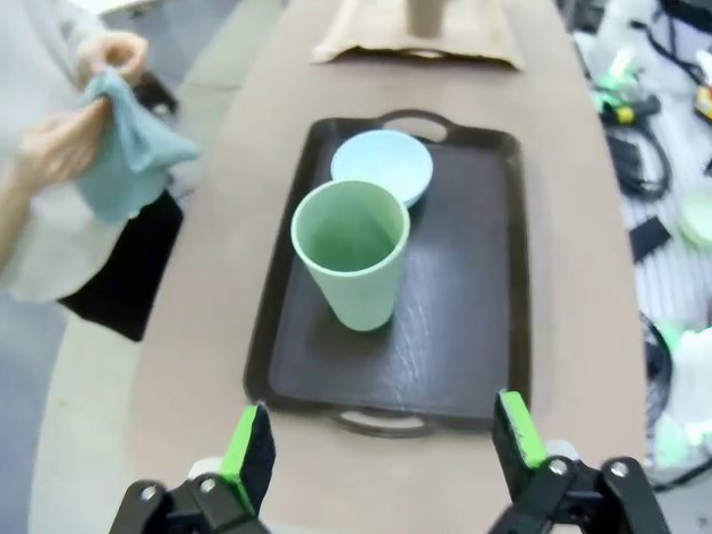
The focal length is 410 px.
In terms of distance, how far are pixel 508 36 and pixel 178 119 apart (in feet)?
5.939

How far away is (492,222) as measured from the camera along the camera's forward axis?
476 mm

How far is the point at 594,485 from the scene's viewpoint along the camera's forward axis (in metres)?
0.080

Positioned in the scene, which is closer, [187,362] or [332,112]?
[187,362]

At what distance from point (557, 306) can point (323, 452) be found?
29.9 centimetres

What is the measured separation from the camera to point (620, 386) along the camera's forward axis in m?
0.380

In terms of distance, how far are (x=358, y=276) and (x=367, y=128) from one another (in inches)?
12.74

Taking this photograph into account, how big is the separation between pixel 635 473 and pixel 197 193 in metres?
0.564

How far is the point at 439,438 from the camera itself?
1.227ft

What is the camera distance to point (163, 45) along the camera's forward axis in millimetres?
2338

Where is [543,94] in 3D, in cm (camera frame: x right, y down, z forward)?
(30.5, -28.3, 58.6)

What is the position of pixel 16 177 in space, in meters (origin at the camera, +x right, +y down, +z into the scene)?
(-0.372, -0.101, 0.334)

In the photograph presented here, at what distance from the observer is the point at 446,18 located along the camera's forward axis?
684 mm

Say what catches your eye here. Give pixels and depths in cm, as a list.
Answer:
- dark tray (459,338): 41.7 cm
- mint tumbler (349,252): 39.4 cm

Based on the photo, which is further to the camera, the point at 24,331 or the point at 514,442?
the point at 24,331

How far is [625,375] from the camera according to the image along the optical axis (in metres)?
0.384

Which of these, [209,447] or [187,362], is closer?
[209,447]

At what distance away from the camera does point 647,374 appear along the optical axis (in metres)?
0.487
